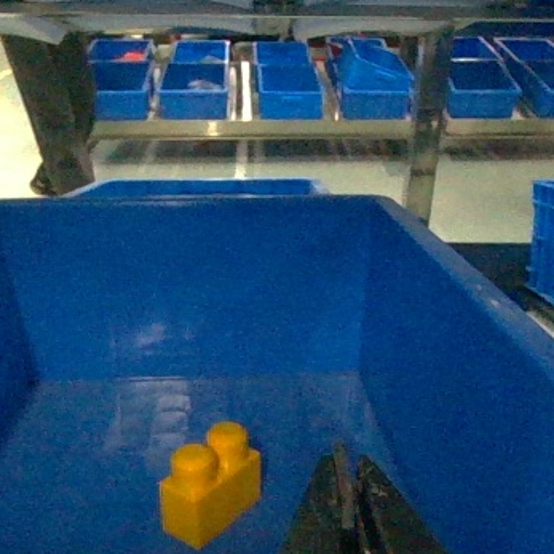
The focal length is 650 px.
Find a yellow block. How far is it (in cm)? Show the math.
Position in the image: (211, 489)
Edge pixels: (162, 520), (253, 449)
Size in pixels = √((253 - 162)² + (520 - 449)²) = 115 px
True size ≈ 7.0 cm
Distance = focal length · true size / size in pixels = 650 · 7.0 / 115 = 39.6 cm
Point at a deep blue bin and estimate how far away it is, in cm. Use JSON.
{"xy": [101, 361], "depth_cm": 58.8}
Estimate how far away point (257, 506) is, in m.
0.432
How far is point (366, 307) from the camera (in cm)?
57.0
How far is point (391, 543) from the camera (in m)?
0.078
